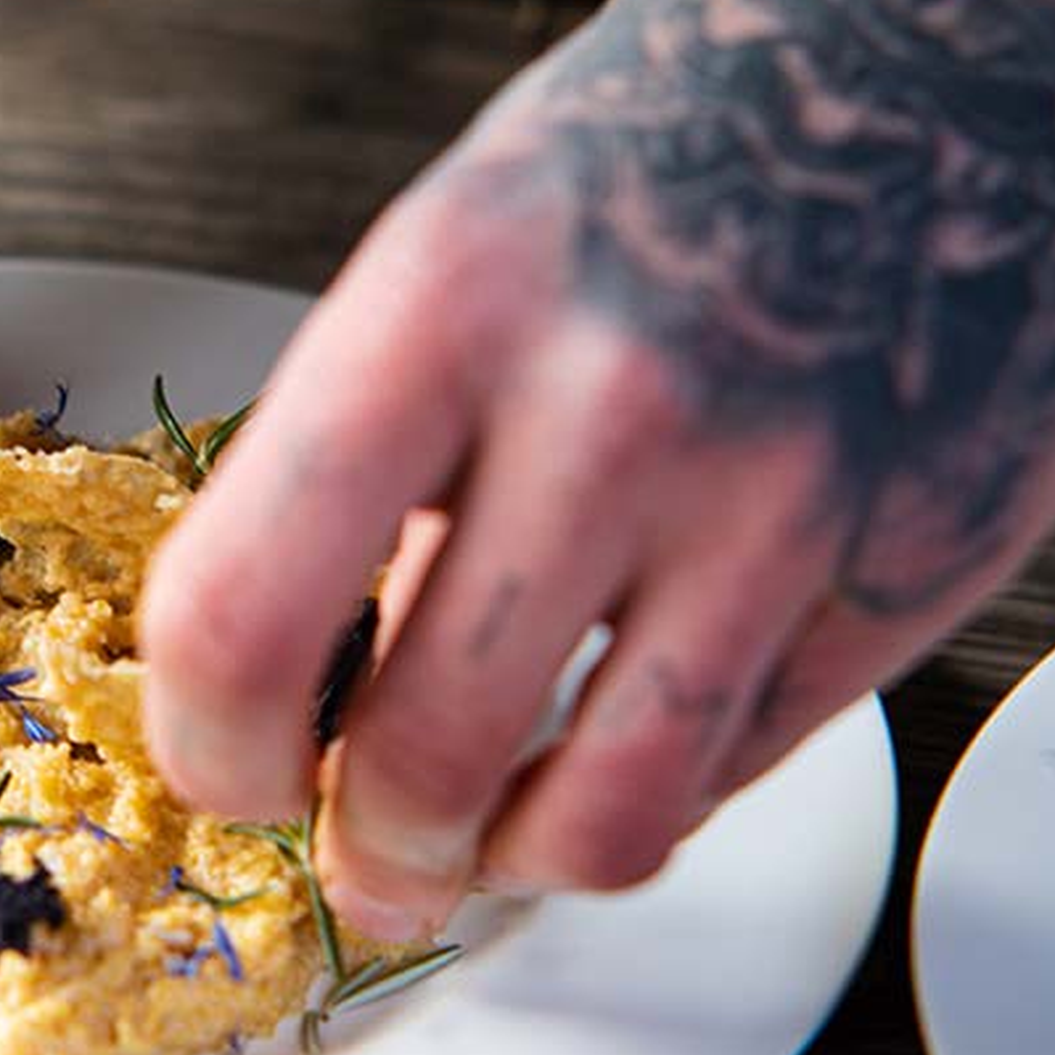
Operator: depth from camera for the rosemary sprig at (339, 969)
Robot: 60.8 cm
